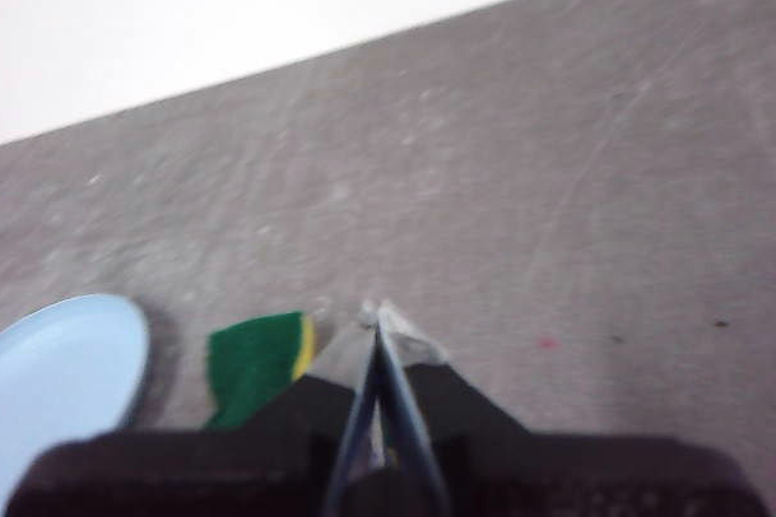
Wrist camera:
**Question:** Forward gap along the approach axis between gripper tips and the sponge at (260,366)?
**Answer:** 19.5 cm.

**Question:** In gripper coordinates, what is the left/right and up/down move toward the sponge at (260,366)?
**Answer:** Left: 7.4 cm, down: 14.9 cm.

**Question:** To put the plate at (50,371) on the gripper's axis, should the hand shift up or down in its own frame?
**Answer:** Down.

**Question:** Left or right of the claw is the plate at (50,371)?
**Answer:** Left.

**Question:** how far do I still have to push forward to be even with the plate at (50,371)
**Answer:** 26.8 cm.

